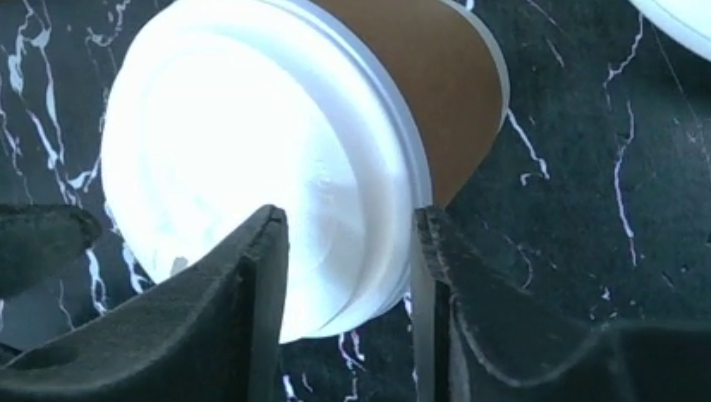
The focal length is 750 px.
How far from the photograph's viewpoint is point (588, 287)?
0.820ft

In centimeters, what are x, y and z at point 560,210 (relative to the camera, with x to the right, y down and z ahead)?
(6.8, 0.3, 24.5)

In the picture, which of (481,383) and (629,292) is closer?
(481,383)

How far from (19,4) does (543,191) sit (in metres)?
0.27

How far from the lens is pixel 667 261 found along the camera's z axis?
0.759ft

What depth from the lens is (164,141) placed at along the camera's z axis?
0.18m

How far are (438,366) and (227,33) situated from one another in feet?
0.30

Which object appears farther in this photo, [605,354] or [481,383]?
[481,383]

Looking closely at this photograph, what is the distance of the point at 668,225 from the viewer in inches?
8.90

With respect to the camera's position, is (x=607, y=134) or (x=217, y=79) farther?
(x=607, y=134)

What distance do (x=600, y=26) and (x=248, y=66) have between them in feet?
0.37

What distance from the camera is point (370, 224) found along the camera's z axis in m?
0.16

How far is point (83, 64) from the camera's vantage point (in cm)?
35.4

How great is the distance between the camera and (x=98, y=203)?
38.9 cm

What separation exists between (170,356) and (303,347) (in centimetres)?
26.9

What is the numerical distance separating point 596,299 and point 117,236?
0.809 ft

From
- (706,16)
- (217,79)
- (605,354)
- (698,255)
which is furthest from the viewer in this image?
(698,255)

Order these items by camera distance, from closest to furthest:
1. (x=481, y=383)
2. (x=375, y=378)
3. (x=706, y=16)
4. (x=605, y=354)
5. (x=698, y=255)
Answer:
(x=605, y=354), (x=481, y=383), (x=706, y=16), (x=698, y=255), (x=375, y=378)

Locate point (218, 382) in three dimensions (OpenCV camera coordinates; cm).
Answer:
(-1.7, 2.3, 9.9)

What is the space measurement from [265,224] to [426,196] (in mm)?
40

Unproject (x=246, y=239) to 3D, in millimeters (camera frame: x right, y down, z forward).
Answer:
(-18, 6, 126)

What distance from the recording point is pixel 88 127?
0.37m

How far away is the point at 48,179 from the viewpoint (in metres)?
0.41
